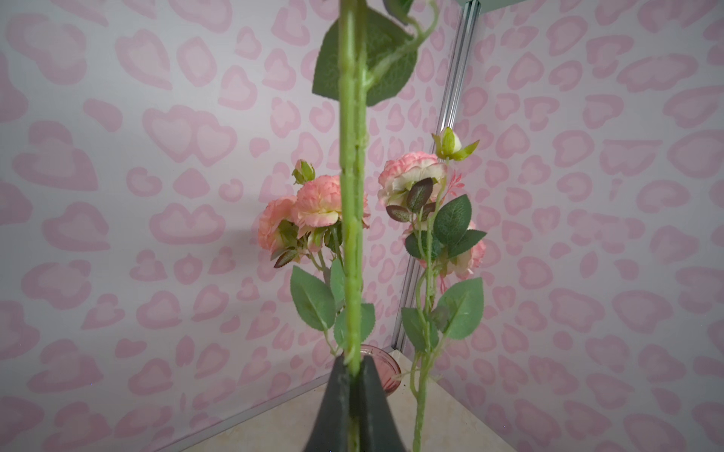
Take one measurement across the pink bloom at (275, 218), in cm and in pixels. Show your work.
Physical size ≈ 6.0 cm
Opposite edges: (266, 249), (283, 196)
Size in the image = √((283 − 266)² + (249 − 196)²) = 56 px
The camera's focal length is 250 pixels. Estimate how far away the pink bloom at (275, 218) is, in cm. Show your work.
Distance = focal length × physical size / size in the image = 250 × 6.0 / 56 = 26.8 cm
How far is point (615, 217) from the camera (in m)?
0.485
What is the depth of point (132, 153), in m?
0.347
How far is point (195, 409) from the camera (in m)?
0.476
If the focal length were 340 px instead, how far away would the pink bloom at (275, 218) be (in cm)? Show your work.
Distance = focal length × physical size / size in the image = 340 × 6.0 / 56 = 36.4 cm
